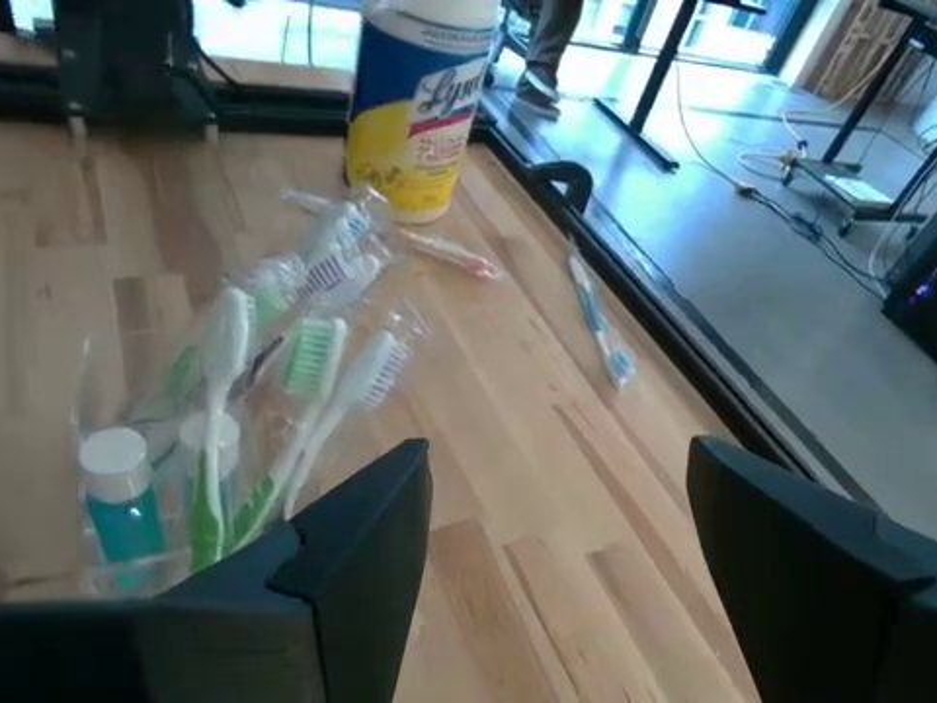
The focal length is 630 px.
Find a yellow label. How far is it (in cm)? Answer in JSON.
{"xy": [430, 100], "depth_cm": 50.7}
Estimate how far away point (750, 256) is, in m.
2.81
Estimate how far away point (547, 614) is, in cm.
34.3
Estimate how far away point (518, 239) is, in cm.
62.1
